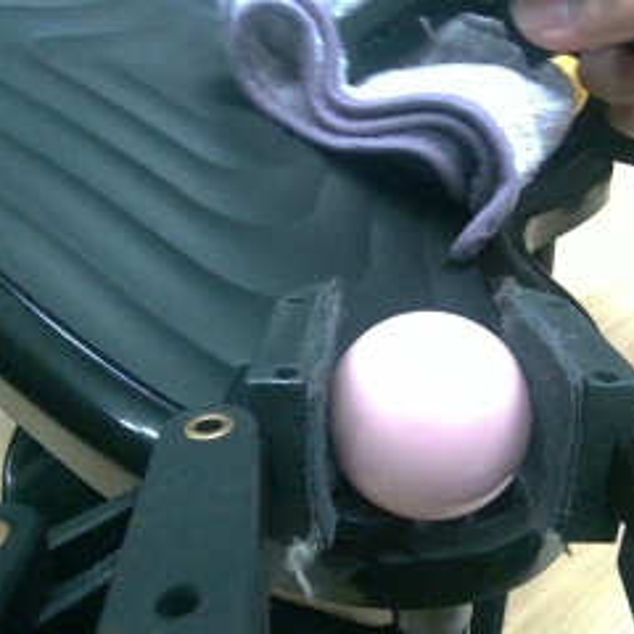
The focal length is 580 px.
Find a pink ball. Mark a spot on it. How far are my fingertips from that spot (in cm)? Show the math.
Where the fingertips would meet: at (416, 355), depth: about 11.4 cm
Pink ball: at (431, 397), depth: about 8.6 cm
Forward = object depth - fingertip depth = 8.6 - 11.4 = -2.8 cm
Right of the fingertips: about 0.0 cm
Down from the fingertips: about 0.4 cm
Distance = sqrt(forward^2 + right^2 + down^2) = sqrt((-2.8)^2 + 0.0^2 + 0.4^2) = 2.8 cm
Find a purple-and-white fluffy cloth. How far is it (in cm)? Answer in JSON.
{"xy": [466, 112], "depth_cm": 18.6}
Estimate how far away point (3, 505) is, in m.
0.062
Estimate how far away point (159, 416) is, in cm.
9.4
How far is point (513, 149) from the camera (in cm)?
18.1
